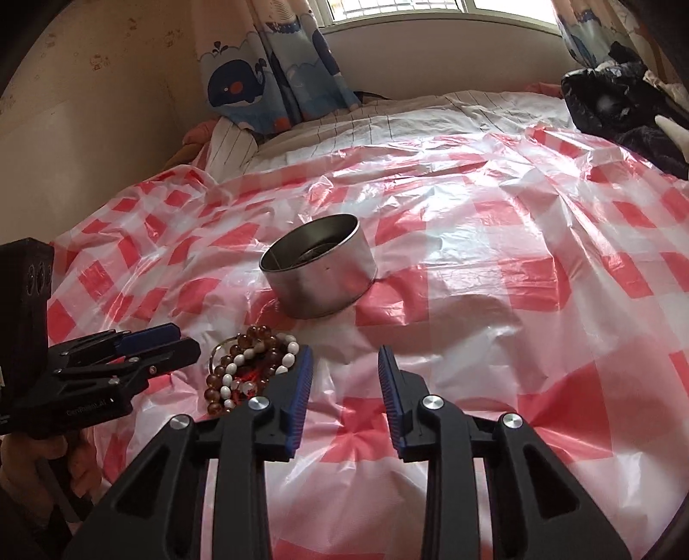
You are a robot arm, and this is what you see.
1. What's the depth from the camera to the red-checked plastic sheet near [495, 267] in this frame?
18 cm
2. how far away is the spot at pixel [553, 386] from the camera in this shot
11 cm
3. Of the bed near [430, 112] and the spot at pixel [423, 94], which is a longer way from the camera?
The spot at pixel [423, 94]
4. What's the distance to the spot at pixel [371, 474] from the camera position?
11 cm
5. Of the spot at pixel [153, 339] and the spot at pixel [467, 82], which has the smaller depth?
The spot at pixel [153, 339]
